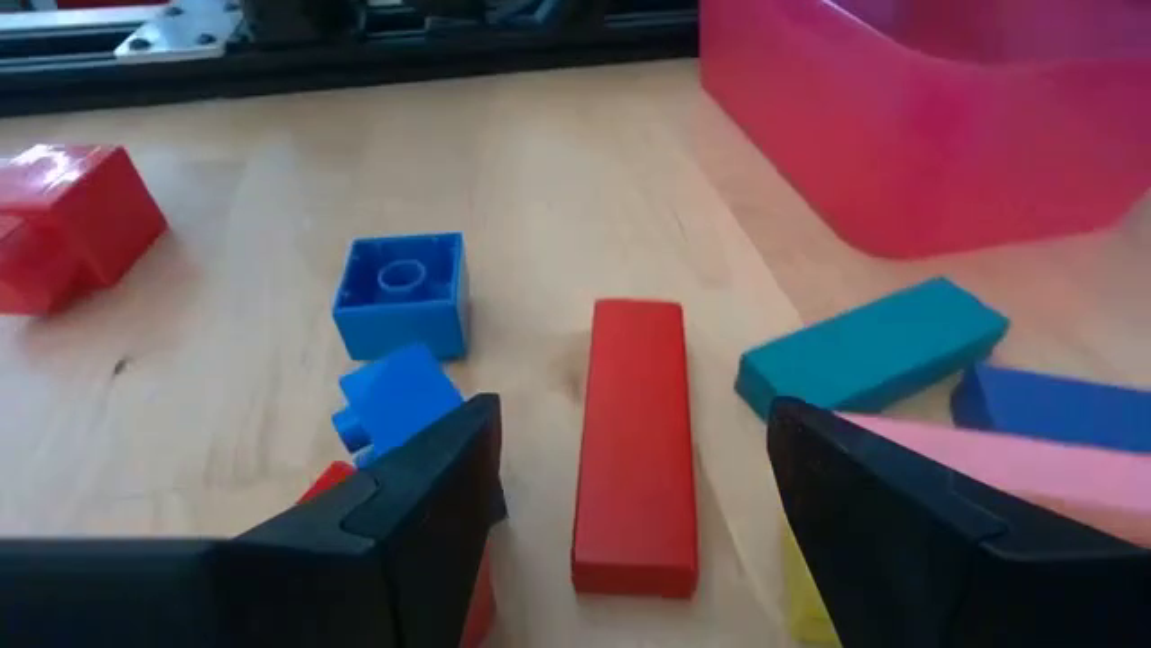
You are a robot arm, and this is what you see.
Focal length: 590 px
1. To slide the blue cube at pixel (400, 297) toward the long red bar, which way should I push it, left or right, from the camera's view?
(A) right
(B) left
A
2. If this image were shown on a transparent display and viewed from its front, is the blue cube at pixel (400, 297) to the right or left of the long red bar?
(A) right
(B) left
B
